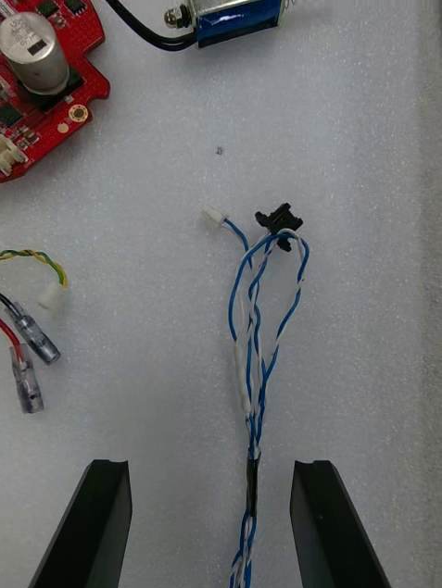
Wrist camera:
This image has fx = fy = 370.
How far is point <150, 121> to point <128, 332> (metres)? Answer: 0.071 m
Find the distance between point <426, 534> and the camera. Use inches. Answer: 4.8 in
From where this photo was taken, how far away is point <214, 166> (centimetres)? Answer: 12.2 cm
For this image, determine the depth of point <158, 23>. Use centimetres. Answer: 12.2 cm
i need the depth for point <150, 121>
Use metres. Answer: 0.121 m
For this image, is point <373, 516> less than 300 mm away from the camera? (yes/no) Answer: yes
